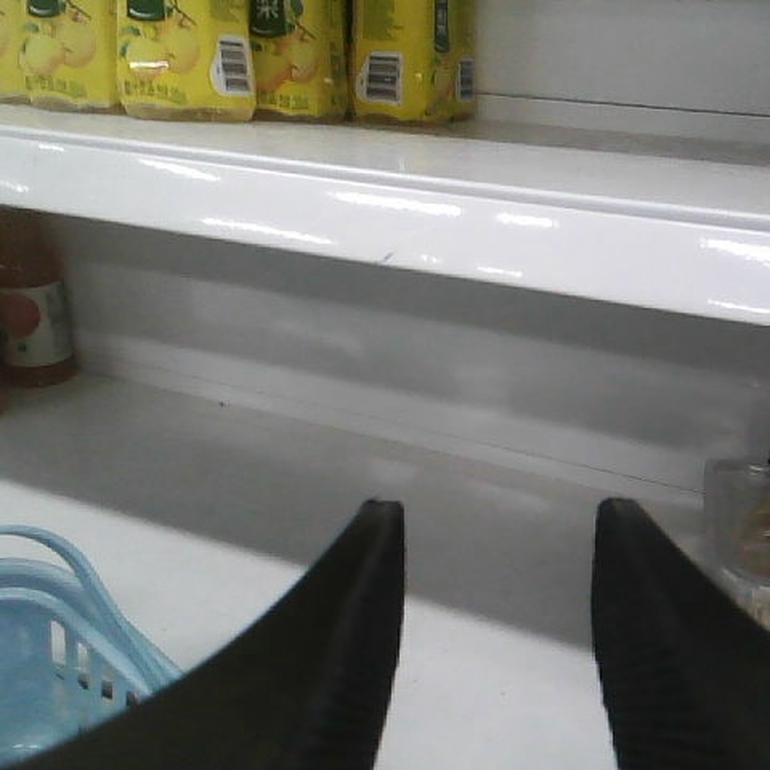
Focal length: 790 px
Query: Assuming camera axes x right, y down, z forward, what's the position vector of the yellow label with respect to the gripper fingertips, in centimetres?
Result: [-22.5, -19.2, 29.9]
